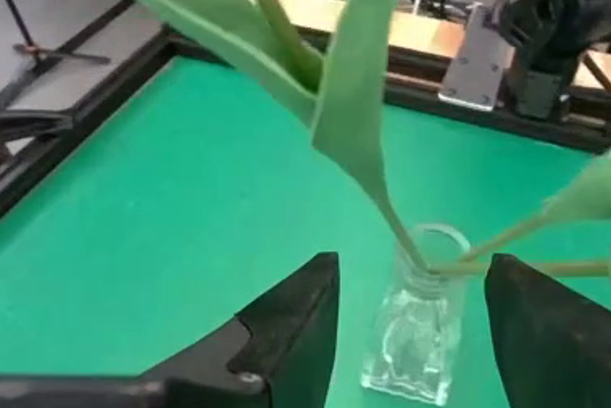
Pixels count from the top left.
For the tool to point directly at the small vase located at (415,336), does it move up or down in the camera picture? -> down
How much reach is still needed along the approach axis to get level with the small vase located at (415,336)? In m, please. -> 0.137
